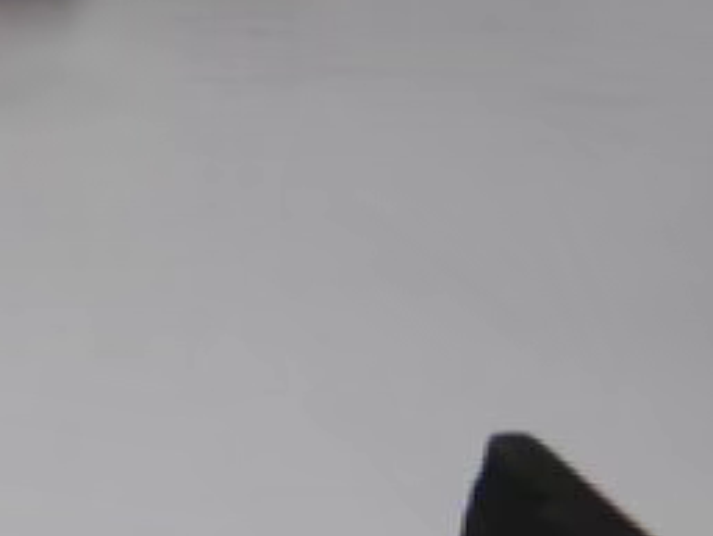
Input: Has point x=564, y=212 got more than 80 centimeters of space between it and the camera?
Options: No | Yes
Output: No
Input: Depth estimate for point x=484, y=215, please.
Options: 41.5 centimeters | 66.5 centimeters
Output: 41.5 centimeters
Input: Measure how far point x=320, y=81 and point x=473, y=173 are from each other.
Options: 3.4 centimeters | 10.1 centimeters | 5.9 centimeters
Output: 5.9 centimeters
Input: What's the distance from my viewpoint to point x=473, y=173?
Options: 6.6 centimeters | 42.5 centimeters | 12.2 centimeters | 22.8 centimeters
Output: 42.5 centimeters
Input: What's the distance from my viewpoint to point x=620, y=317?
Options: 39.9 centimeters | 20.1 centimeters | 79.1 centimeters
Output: 39.9 centimeters
